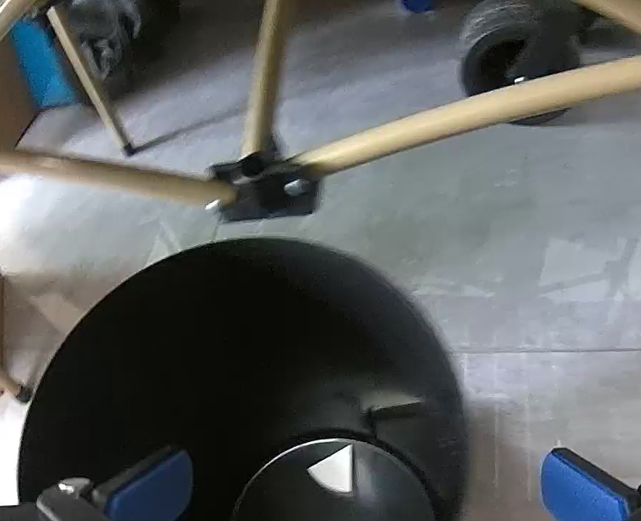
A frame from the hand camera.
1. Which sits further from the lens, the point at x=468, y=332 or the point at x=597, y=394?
point at x=468, y=332
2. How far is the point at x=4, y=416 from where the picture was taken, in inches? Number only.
22.5
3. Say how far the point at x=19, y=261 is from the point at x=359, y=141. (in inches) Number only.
27.5
